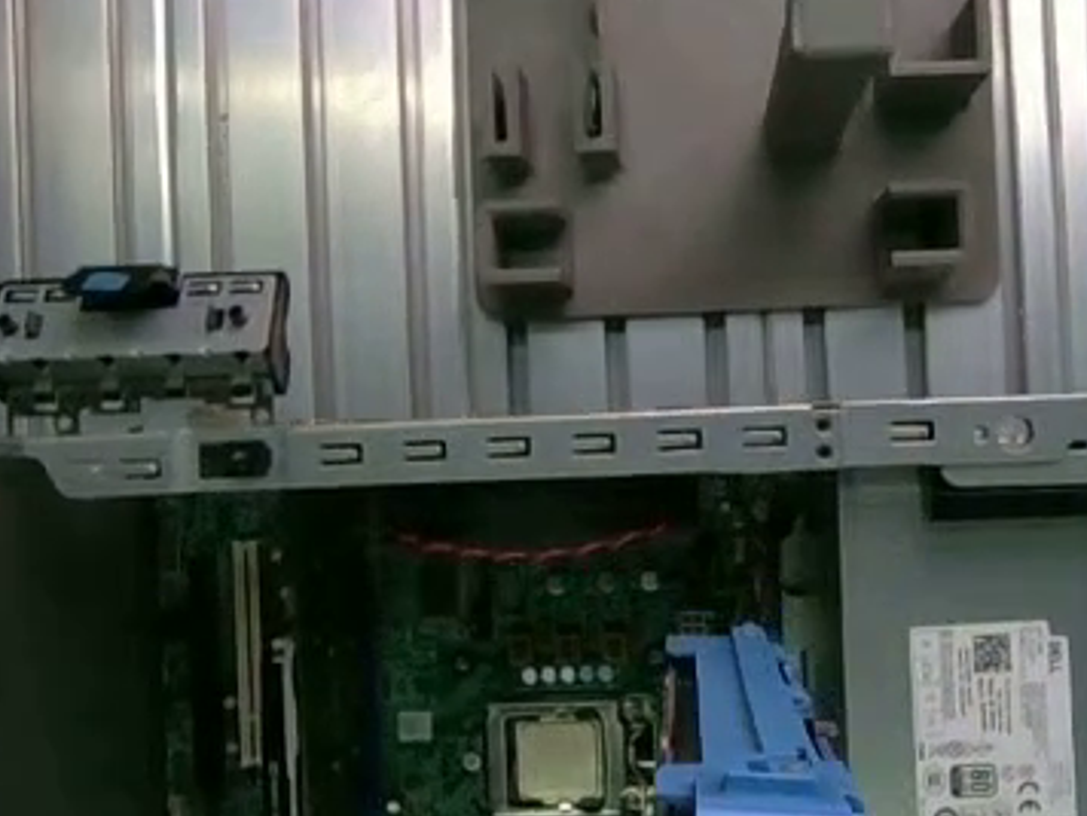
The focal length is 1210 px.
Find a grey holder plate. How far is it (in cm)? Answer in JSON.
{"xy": [731, 65], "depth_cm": 47.6}
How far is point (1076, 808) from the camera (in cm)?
32.3
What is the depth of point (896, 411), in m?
0.310
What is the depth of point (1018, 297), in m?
0.484
